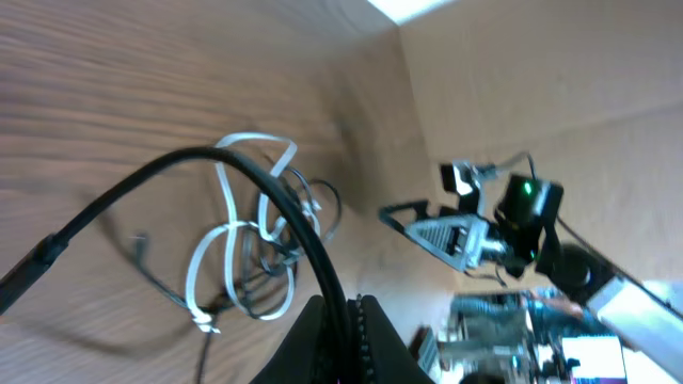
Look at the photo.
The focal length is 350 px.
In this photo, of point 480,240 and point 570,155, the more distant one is point 570,155.
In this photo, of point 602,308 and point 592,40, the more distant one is point 592,40.
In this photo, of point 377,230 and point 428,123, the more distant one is point 428,123.
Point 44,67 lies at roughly 0.226 metres from the camera.
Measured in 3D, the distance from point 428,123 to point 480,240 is 0.668 metres.
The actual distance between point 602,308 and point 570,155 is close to 0.573 metres.
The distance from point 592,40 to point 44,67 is 0.998 metres.
